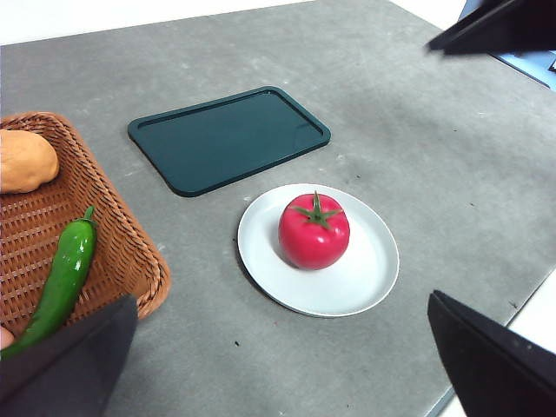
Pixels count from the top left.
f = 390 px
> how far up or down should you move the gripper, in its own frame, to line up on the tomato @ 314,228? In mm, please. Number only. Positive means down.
93
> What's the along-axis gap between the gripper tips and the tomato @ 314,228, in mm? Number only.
276
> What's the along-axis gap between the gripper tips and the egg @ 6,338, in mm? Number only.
141
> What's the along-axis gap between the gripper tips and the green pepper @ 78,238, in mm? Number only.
231
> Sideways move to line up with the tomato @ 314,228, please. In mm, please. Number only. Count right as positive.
30
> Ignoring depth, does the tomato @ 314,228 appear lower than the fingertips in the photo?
no
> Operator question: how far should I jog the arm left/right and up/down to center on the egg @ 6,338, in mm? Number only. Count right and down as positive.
(-212, 126)
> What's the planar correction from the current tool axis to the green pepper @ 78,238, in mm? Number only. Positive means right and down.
(-193, 84)
